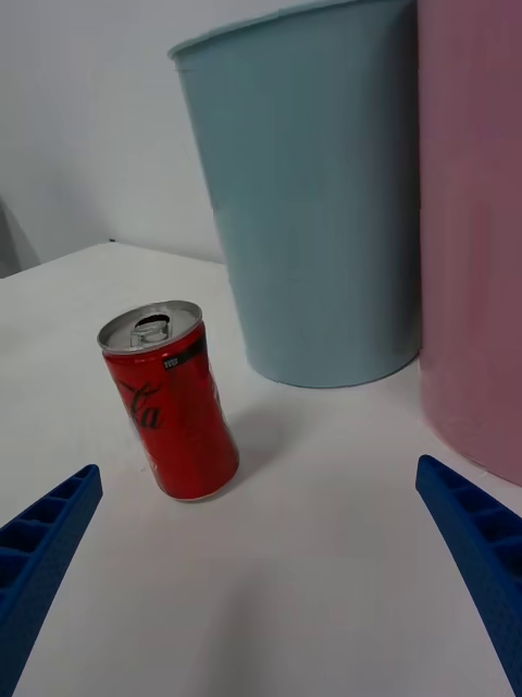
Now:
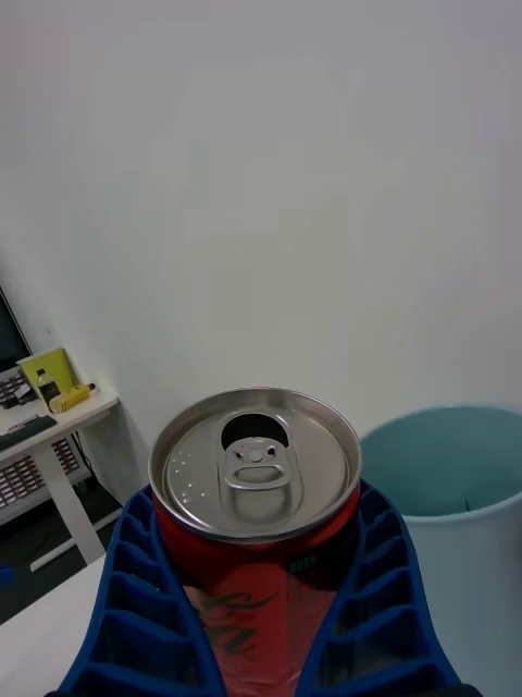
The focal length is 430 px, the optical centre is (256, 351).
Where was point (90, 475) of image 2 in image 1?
out of view
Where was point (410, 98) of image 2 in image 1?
out of view
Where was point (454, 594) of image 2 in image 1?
[283, 153]
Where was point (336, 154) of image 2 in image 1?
out of view
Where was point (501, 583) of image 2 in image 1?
[340, 130]
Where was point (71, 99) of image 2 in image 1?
out of view
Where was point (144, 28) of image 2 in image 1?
out of view
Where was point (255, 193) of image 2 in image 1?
out of view
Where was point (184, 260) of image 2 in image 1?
out of view
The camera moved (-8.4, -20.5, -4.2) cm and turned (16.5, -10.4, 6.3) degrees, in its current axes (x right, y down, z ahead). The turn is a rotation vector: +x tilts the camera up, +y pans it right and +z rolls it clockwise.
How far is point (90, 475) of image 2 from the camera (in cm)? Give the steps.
Match in image 1: out of view, so can't triangulate
Estimated depth ≈ 319.4 cm
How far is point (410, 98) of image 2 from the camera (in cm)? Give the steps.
Match in image 1: out of view, so can't triangulate
Estimated depth ≈ 34.1 cm
